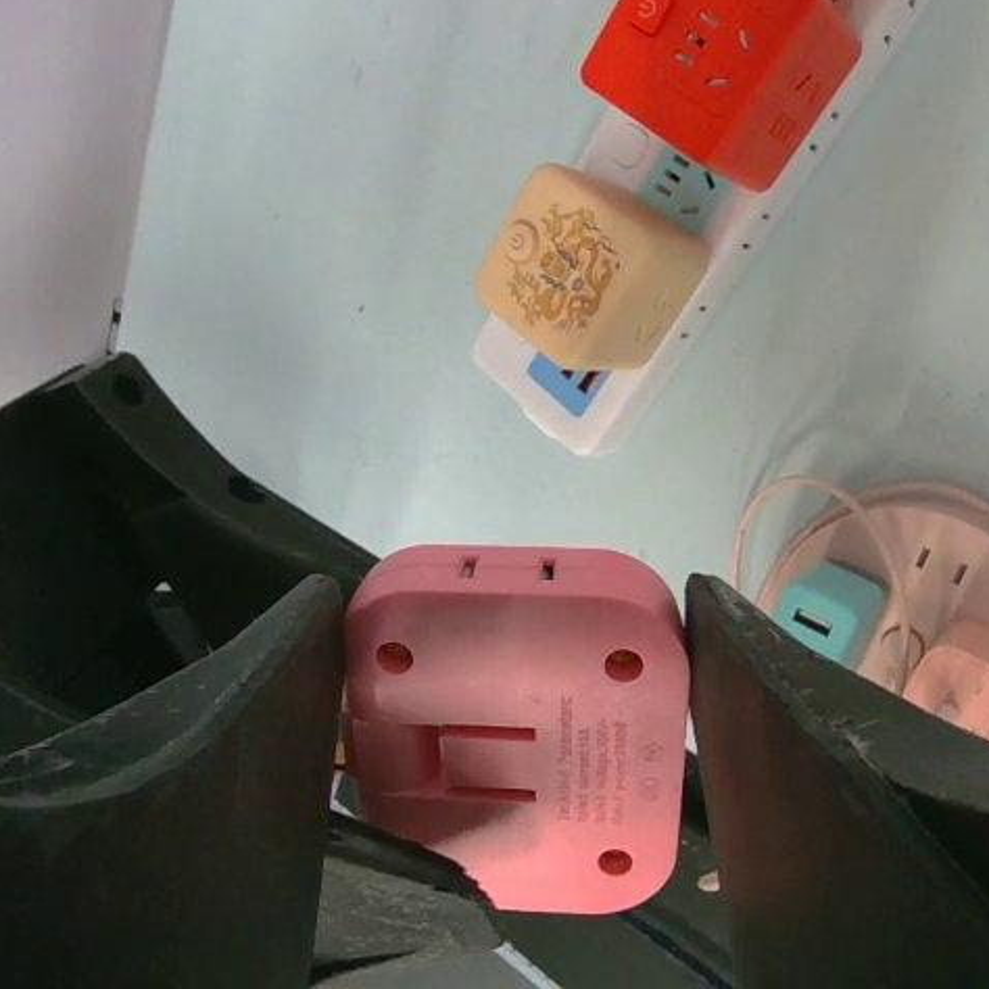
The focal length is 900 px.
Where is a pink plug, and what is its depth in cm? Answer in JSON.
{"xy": [518, 656], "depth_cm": 13.7}
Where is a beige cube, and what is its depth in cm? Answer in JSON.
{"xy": [591, 270], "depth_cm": 30.5}
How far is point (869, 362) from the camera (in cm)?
34.1
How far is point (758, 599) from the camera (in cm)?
37.1
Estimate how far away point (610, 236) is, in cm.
30.0
